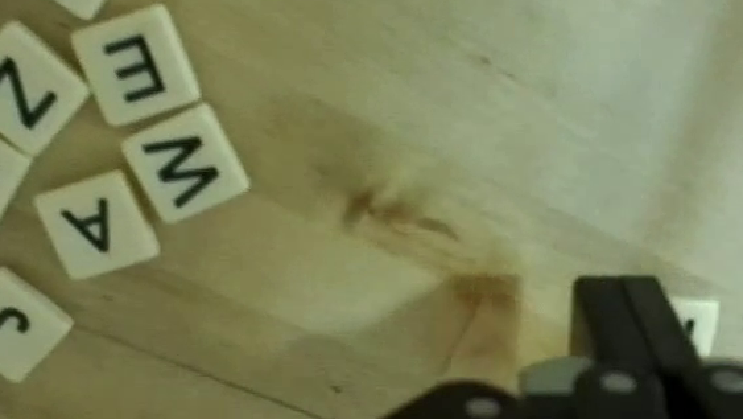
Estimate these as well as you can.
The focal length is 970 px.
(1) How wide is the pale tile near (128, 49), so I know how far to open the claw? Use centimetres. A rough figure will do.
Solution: 2 centimeters
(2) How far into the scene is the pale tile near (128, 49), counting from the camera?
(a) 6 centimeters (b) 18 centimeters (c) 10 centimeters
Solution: (b) 18 centimeters
